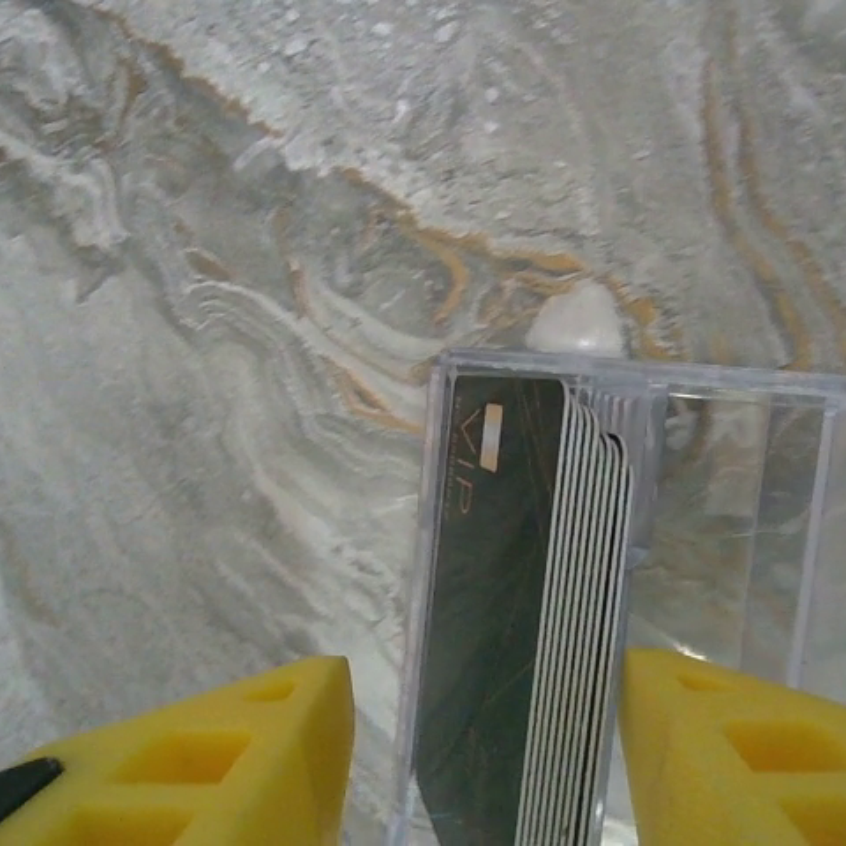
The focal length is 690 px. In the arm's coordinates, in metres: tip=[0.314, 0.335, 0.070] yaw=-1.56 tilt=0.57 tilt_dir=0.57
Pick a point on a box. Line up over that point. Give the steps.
Box: at (834, 533)
Going straight down, the gripper lands at: (566, 601)
Gap right in the picture: about 0.051 m
Gap up in the picture: about 0.015 m
Picture right, in the arm's axes = (cos(yaw), sin(yaw)) = (cos(-1.56), sin(-1.56)) = (0.011, -1.000)
Picture up, in the arm's axes = (-sin(yaw), cos(yaw)) = (1.000, 0.011)
Move = gap right * picture right + gap up * picture up = 0.051 * (0.011, -1.000) + 0.015 * (1.000, 0.011) = (0.016, -0.051) m
New position = tip + move = (0.314, 0.335) + (0.016, -0.051) = (0.330, 0.284) m
Length of the move = sqrt(0.016^2 + (-0.051)^2) = 0.053 m
Lined up before moving (within 0.02 m)? 0.053 >= 0.02, so no
